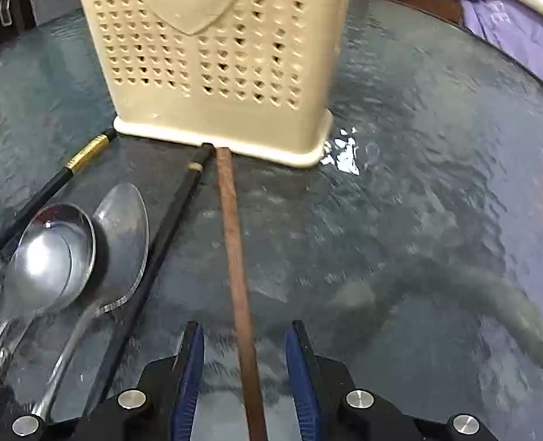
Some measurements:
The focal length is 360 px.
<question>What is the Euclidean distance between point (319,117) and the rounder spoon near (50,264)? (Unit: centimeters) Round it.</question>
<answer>14 cm</answer>
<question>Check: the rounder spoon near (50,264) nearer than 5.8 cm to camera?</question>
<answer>No</answer>
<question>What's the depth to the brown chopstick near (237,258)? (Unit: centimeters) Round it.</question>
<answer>16 cm</answer>
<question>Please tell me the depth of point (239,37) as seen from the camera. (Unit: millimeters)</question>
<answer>148 mm</answer>
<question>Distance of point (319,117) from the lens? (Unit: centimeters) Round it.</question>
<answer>18 cm</answer>
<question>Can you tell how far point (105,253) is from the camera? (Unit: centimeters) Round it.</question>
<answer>14 cm</answer>
